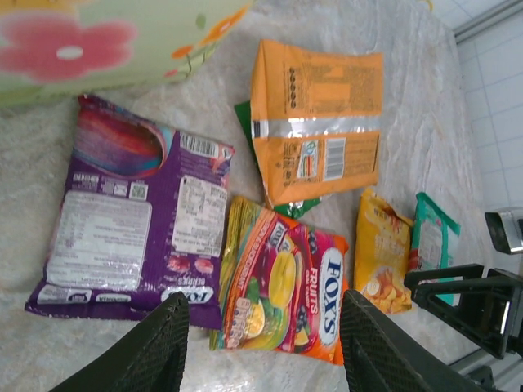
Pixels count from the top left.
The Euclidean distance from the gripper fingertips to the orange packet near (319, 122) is 251mm.
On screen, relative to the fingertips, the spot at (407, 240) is higher.
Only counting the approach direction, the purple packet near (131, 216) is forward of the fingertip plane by 124mm.
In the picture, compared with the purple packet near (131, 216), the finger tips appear lower.
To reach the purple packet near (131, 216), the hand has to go left.
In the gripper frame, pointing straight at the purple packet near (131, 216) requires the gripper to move down.
